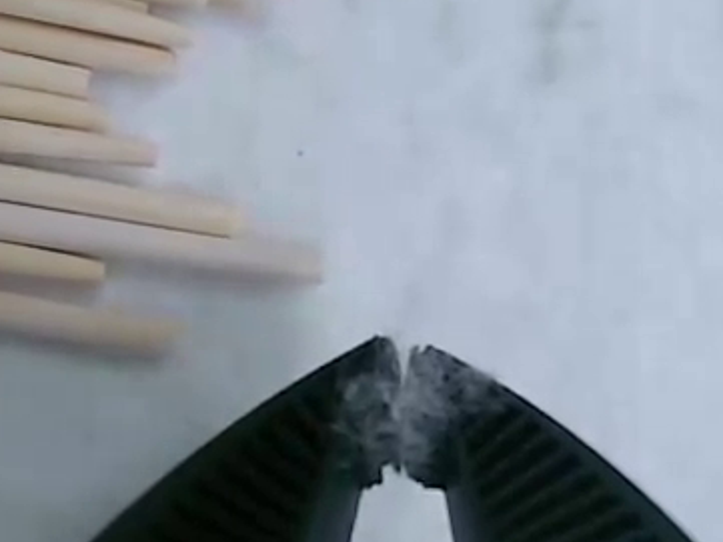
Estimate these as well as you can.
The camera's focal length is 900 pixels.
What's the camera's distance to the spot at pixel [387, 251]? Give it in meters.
0.159
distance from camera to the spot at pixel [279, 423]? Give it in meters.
0.116
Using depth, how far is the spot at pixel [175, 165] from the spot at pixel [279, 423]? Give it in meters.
0.058
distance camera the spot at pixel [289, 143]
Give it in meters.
0.160
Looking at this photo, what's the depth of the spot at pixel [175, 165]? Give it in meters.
0.156
